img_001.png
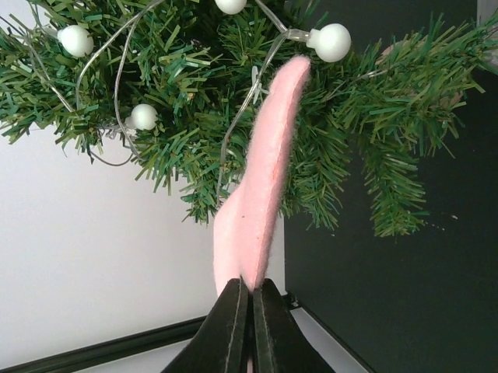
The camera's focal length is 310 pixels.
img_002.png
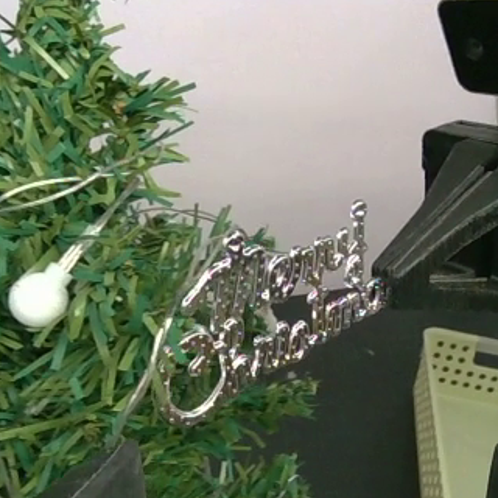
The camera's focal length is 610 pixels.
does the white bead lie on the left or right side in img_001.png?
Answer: Right.
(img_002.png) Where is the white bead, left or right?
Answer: Left.
